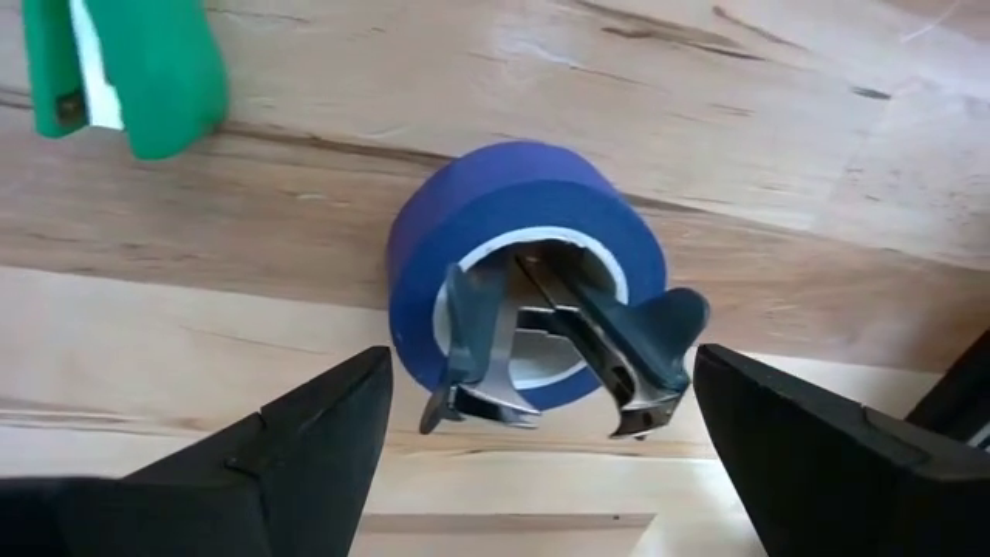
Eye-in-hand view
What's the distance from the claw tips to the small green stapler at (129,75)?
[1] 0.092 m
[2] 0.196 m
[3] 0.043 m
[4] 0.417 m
1
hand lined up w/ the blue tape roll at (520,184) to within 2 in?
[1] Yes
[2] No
1
